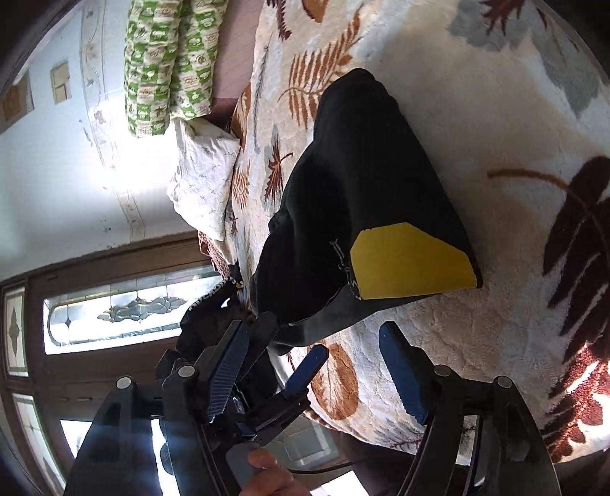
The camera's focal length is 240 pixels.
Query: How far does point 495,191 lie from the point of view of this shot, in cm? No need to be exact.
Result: About 8 cm.
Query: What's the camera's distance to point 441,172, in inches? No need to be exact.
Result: About 4 in.
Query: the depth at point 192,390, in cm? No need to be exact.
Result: About 7 cm.
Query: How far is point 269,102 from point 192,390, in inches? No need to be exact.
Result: About 16 in.
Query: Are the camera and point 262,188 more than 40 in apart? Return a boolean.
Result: False
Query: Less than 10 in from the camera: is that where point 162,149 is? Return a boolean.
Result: False
